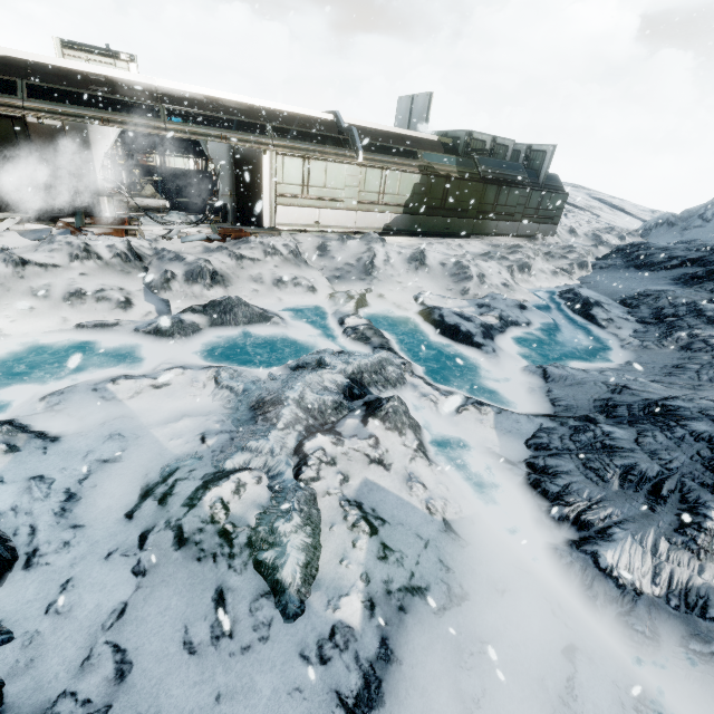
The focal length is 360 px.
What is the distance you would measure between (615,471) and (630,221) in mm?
46498

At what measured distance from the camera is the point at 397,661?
3035mm

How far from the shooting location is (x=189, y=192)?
1964cm

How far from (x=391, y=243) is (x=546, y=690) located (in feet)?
48.3

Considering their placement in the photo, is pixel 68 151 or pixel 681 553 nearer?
pixel 681 553

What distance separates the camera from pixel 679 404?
18.1ft

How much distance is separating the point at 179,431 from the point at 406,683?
4.04 m

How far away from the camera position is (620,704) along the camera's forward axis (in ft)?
9.87

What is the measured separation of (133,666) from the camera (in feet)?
8.98

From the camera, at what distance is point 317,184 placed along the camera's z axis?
569 inches

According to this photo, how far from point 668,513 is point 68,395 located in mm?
8397

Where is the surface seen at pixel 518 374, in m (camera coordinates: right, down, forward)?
(3.70, 0.40, 8.19)

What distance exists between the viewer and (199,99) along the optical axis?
13516mm

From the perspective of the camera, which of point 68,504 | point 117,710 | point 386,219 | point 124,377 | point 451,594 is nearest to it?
point 117,710

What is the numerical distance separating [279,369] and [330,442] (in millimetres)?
2697

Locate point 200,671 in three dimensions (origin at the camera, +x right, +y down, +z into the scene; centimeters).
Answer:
(-122, 244, 278)

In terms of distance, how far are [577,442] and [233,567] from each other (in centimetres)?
502

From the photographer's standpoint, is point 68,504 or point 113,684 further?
point 68,504

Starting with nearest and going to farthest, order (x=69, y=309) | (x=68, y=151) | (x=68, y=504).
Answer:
(x=68, y=504), (x=69, y=309), (x=68, y=151)

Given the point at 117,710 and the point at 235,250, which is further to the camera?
the point at 235,250

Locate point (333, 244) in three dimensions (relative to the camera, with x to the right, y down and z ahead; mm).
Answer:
(-919, -4294, 13672)

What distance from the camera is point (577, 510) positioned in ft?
15.0

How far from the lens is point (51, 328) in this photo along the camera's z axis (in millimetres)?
7367
